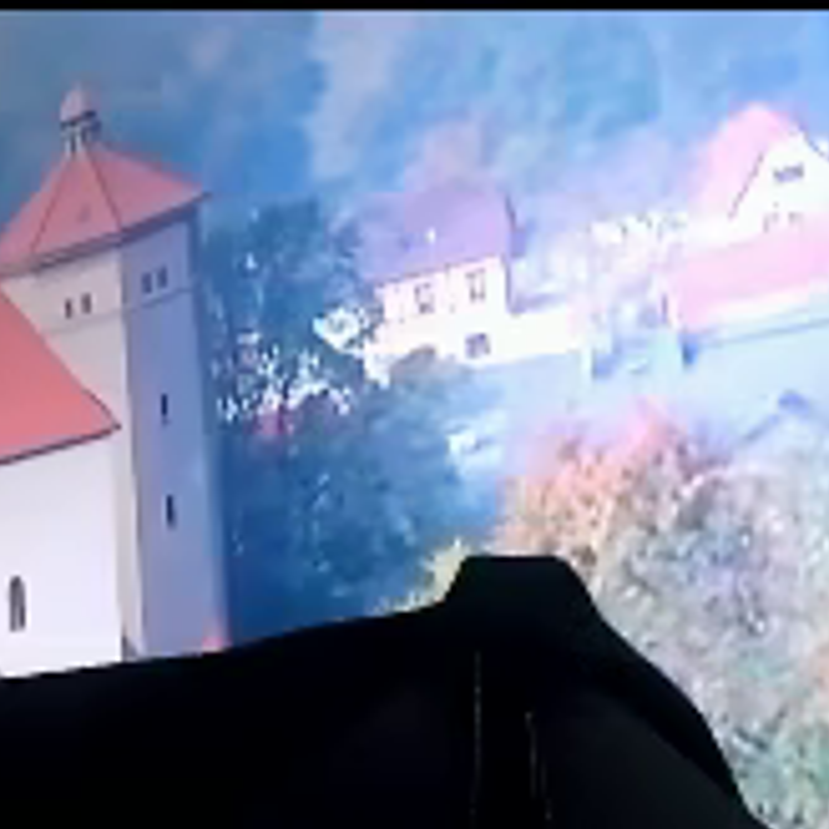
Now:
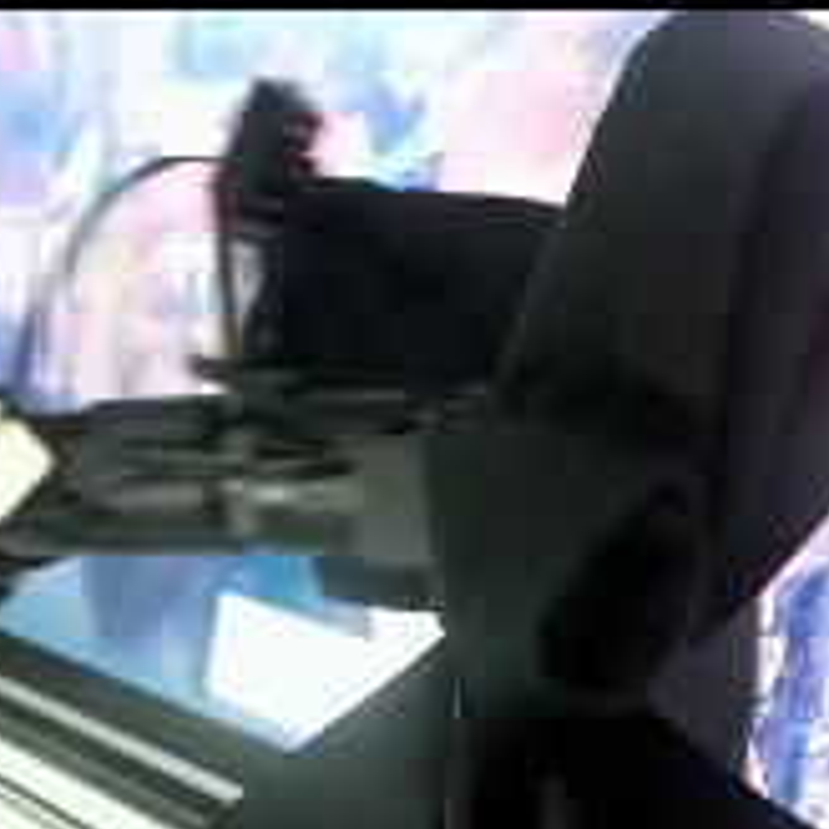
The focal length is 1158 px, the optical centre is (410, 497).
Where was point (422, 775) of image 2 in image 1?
on the gripper
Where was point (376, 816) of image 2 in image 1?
on the gripper
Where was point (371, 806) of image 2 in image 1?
on the gripper
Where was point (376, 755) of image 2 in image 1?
on the gripper
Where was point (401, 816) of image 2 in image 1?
on the gripper
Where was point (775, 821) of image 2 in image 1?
on the gripper
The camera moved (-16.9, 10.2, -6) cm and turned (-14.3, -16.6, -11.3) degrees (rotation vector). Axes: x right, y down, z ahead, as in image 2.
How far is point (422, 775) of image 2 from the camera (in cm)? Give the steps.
Match in image 1: it moves with the camera, so can't triangulate
Estimated depth ≈ 11.9 cm
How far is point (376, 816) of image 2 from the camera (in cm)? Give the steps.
Match in image 1: it moves with the camera, so can't triangulate
Estimated depth ≈ 10.9 cm
